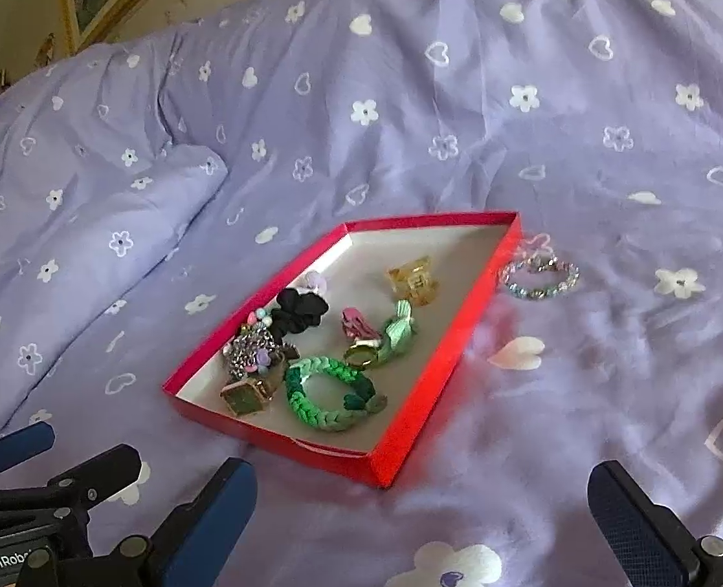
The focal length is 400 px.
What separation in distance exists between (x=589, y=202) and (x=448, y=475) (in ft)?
1.073

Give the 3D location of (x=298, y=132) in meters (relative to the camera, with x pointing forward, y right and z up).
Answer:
(0.645, -0.115, 0.278)

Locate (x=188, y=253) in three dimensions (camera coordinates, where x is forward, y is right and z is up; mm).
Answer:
(643, -301, 75)

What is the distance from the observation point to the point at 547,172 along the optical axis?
1.406 feet

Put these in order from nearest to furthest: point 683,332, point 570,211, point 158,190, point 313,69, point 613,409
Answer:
point 613,409
point 683,332
point 570,211
point 313,69
point 158,190

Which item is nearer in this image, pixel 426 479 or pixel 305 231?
pixel 426 479

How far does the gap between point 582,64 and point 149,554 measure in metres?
0.643

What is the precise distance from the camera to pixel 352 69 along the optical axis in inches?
22.10

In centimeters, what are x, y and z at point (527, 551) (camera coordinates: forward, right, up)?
(11.6, 6.0, -9.6)

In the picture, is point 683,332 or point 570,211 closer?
point 683,332

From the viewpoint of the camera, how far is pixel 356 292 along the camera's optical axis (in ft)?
1.215

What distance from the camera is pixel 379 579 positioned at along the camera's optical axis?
11.8 centimetres

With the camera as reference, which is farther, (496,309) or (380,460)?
(496,309)

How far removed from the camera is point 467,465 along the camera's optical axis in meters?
0.164

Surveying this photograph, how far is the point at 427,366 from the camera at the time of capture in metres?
0.201

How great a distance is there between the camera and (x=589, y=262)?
0.939ft

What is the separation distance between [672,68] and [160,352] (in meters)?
0.741

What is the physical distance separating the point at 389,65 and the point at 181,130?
1.737ft

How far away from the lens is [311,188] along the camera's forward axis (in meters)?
0.618

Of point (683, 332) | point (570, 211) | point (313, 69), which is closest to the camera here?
point (683, 332)

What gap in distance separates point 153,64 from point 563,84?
0.891 m

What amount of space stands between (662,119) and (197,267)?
27.45 inches

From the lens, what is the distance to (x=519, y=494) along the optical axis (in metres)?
0.140
